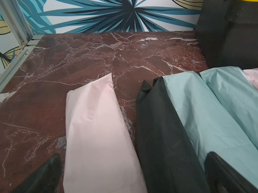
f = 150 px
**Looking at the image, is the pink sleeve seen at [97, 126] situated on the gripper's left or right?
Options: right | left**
left

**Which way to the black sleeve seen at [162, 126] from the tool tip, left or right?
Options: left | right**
right

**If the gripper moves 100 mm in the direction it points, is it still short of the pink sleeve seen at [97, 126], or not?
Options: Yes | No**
No

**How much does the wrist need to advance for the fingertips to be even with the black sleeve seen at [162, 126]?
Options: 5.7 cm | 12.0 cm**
5.7 cm

